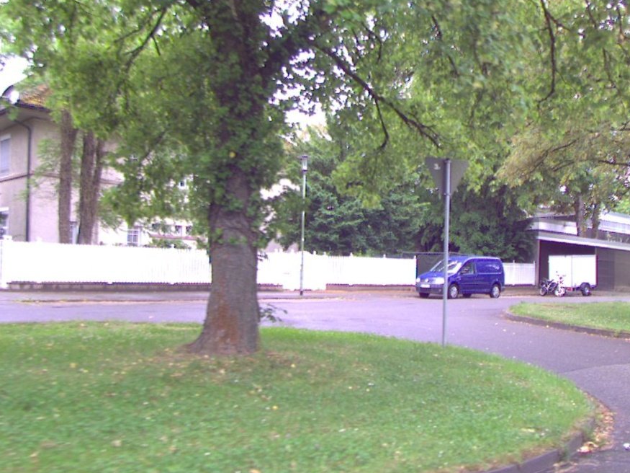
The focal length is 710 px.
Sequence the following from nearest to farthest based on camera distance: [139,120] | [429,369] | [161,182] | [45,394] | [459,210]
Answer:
[45,394]
[429,369]
[139,120]
[161,182]
[459,210]

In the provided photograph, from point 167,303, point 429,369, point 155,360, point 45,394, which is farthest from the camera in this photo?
point 167,303

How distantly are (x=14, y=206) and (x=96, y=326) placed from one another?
859 inches

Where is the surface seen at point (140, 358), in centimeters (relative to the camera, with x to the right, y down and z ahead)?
(-197, 133, 811)

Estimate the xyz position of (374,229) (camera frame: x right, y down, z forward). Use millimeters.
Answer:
(2997, -312, 35803)

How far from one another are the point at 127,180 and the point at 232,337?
15.8 ft

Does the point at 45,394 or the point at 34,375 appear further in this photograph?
the point at 34,375

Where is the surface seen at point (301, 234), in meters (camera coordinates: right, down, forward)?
(-0.61, -0.06, 33.84)

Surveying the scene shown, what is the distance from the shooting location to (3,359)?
7.87 m

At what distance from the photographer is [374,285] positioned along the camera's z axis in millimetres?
33015

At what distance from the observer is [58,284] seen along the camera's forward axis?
23468 mm

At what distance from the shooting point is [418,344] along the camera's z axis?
11.4m

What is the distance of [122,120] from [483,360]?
8060 mm

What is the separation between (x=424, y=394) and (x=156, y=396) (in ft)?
9.38

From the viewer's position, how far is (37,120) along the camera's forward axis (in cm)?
3066

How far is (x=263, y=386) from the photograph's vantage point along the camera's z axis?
294 inches

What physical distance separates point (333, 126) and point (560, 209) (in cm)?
4953

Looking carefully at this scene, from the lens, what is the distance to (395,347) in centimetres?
1085

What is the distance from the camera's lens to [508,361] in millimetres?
10124

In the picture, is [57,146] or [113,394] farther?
[57,146]

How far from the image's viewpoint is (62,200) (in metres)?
25.2

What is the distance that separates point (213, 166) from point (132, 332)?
11.6 ft

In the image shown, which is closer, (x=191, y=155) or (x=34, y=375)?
(x=34, y=375)
